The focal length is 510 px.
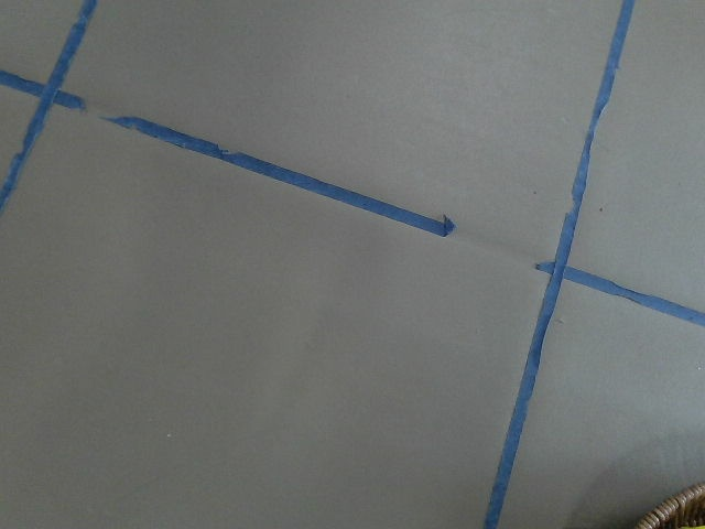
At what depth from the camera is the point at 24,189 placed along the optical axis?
1.157 ft

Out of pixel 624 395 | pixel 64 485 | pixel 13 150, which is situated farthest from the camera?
pixel 624 395

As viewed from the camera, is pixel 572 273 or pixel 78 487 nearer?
pixel 78 487

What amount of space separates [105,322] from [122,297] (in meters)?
0.020

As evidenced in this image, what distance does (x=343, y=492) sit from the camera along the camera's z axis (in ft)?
1.152

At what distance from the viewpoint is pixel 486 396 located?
370 mm

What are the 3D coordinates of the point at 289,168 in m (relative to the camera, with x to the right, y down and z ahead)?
(-0.048, -0.070, 0.375)

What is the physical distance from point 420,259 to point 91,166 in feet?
0.800

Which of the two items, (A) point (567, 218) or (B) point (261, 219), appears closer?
(B) point (261, 219)

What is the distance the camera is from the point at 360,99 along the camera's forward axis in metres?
0.388

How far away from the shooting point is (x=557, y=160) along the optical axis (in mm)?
399

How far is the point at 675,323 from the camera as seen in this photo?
1.287 feet

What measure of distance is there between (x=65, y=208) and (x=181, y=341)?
12.3cm

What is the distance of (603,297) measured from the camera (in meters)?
0.389

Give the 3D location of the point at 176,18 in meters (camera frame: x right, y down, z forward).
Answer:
(-0.132, -0.183, 0.380)

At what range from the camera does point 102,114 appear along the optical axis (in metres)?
0.365

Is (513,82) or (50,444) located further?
(513,82)

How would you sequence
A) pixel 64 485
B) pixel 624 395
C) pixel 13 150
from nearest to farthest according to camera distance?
pixel 64 485
pixel 13 150
pixel 624 395

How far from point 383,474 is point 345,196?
0.655 ft

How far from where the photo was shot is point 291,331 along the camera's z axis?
36.1 centimetres

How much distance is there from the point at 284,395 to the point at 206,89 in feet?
0.751

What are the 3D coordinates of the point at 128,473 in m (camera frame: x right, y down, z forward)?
(-0.150, 0.140, 0.338)

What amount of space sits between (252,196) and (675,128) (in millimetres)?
344
